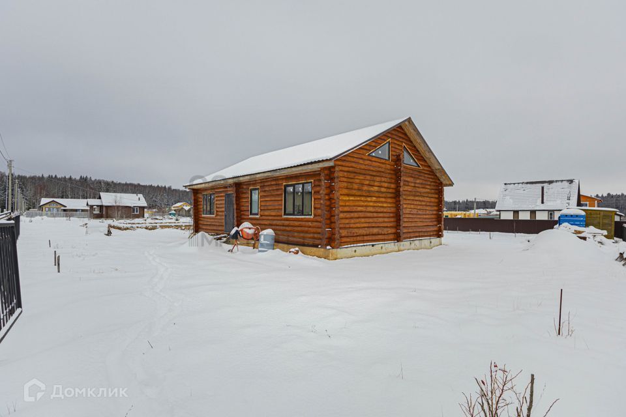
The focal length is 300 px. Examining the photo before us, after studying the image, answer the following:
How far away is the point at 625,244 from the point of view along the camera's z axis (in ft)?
55.7

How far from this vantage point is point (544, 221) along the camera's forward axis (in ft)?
83.3

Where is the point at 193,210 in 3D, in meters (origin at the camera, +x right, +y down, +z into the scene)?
(-7.94, 0.15, 20.28)

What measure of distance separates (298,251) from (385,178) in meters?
5.14

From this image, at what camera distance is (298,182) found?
41.5 feet

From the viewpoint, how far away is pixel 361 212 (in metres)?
12.5

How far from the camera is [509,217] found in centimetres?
3838

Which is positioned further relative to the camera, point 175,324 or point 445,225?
point 445,225

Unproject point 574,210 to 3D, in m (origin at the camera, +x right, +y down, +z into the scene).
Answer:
(18.08, 0.11, 21.03)

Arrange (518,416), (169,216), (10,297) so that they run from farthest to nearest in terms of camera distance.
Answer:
(169,216)
(10,297)
(518,416)

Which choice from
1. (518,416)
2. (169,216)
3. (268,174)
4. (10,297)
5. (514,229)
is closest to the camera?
(518,416)

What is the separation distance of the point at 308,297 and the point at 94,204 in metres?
65.5

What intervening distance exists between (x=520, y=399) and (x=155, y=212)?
281 feet

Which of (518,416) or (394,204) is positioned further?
(394,204)

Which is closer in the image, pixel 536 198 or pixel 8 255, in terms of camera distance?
pixel 8 255

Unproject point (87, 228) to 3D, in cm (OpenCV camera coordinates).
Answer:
(-1751, 154, 2355)

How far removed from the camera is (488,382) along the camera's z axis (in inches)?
130

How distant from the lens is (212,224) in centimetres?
1867

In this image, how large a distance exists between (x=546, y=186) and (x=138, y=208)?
67792 millimetres

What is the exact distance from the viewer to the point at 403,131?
47.9ft

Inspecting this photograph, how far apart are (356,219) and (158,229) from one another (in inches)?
945

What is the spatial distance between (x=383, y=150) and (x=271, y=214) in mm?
5859

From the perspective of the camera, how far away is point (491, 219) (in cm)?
2884
